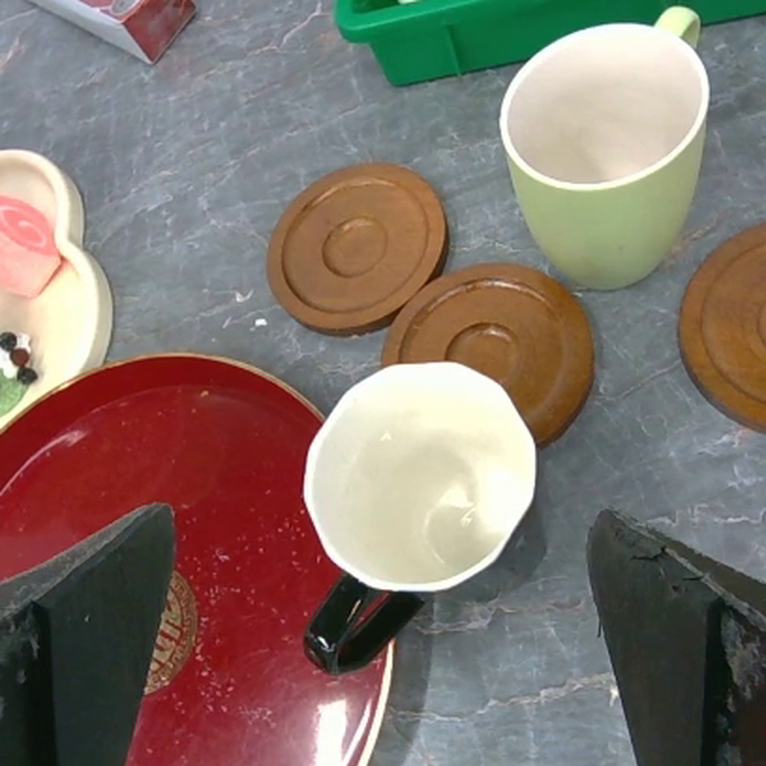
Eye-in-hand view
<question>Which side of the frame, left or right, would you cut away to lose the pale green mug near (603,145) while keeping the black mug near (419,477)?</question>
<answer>Right.</answer>
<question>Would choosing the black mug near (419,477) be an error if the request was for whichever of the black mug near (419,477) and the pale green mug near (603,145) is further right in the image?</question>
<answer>Yes.</answer>
